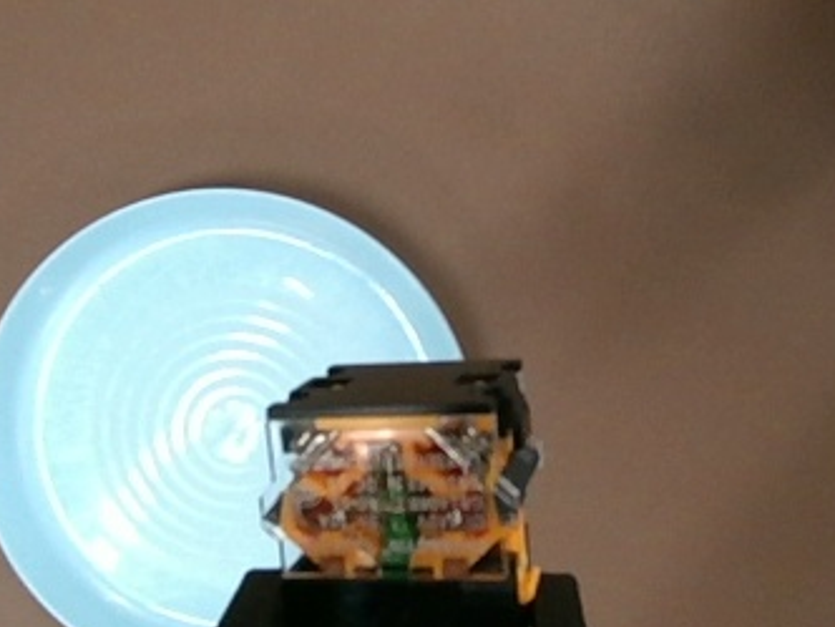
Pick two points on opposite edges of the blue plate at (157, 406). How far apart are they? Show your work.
Real span ≈ 17.8 cm
Edges: (19, 574), (333, 214)
Apparent span = √((333 − 19)² + (574 − 214)²) = 478 px
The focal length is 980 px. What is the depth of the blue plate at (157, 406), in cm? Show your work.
Distance from the camera = focal length × real span / apparent span = 980 × 17.8 / 478 = 36.5 cm
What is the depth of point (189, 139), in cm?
37.0
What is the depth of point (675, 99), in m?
0.372
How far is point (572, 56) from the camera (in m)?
0.370
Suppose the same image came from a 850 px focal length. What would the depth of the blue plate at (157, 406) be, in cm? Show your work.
Distance from the camera = focal length × real span / apparent span = 850 × 17.8 / 478 = 31.7 cm
